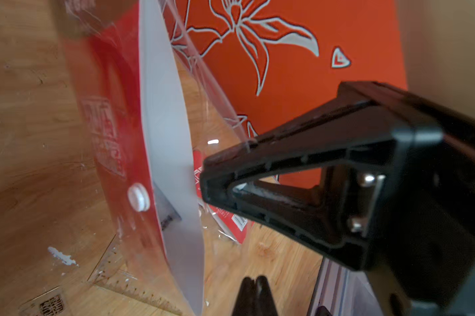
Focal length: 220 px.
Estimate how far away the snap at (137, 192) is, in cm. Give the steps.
Real size ≈ 1.1 cm
Edges: (134, 183), (143, 211)
Apparent size = √((143 - 134)² + (211 - 183)²) = 29 px
Depth = focal length × real size / apparent size = 220 × 1.1 / 29 = 8.3 cm
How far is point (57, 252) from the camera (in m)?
0.223
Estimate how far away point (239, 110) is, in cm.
60.4
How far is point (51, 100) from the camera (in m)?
0.297
